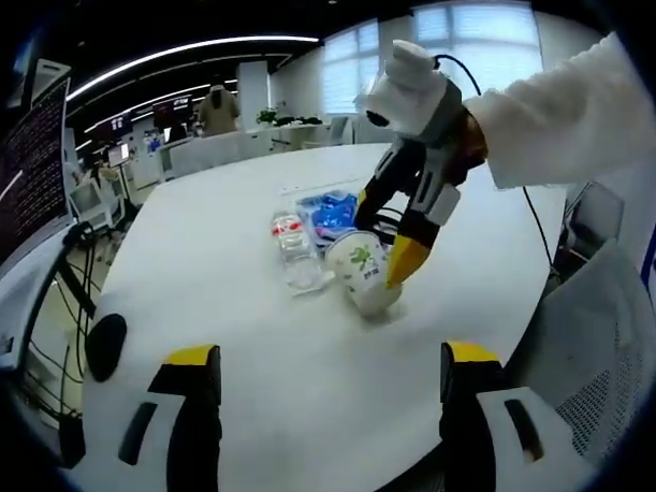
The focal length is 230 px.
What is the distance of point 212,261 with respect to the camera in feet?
1.111

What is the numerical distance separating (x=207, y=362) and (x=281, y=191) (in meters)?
0.556

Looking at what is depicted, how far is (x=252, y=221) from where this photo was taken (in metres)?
0.451

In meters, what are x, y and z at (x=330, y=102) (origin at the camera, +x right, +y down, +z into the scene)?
(0.036, -2.847, 3.866)

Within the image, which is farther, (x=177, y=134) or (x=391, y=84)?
(x=177, y=134)

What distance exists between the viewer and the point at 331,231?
35.9cm

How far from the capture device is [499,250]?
34.1 centimetres

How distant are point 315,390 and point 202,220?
0.447m

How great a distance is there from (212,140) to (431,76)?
117.2 centimetres

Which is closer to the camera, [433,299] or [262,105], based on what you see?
[433,299]

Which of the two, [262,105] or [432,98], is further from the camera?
[262,105]

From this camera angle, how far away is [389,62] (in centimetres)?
11.6

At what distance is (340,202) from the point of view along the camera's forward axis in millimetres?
431

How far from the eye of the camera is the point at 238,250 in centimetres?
36.2

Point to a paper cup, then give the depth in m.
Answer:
[362, 274], 0.234 m

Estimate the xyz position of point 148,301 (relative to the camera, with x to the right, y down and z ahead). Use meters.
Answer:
(-0.271, 0.083, 0.255)

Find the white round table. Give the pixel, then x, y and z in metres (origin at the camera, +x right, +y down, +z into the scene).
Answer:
(249, 346), at (-0.083, 0.106, 0.213)

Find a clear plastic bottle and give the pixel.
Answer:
(294,247)

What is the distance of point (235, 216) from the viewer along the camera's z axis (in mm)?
475

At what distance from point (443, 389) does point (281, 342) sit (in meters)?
0.181
